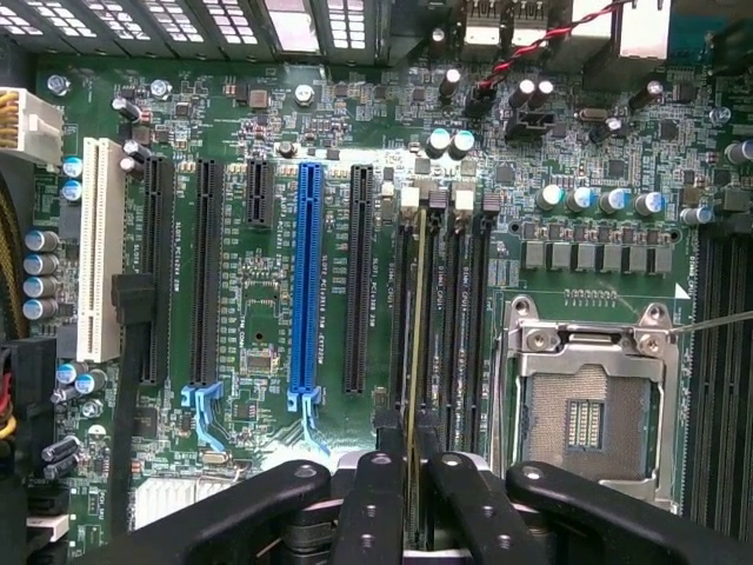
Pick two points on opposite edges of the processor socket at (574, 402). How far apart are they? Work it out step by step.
Physical span ≈ 6.8 cm
Edges: (514, 402), (676, 403)
Apparent span = √((676 − 514)² + (403 − 402)²) = 162 px
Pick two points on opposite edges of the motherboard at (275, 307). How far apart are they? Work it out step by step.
Physical span ≈ 26.9 cm
Edges: (38, 305), (693, 311)
Apparent span = √((693 − 38)² + (311 − 305)²) = 655 px
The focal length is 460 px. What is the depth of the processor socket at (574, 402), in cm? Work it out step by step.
Depth = focal length × physical span / apparent span = 460 × 6.8 / 162 = 19.3 cm
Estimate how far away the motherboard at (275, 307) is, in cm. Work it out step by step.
Depth = focal length × physical span / apparent span = 460 × 26.9 / 655 = 18.9 cm
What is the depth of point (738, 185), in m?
0.191
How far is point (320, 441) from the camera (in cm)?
18.5
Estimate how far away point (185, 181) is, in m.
0.191
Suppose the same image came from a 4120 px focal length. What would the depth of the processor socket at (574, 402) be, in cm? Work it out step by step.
Depth = focal length × physical span / apparent span = 4120 × 6.8 / 162 = 172.9 cm
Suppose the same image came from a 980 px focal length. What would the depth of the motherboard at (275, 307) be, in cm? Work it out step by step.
Depth = focal length × physical span / apparent span = 980 × 26.9 / 655 = 40.2 cm
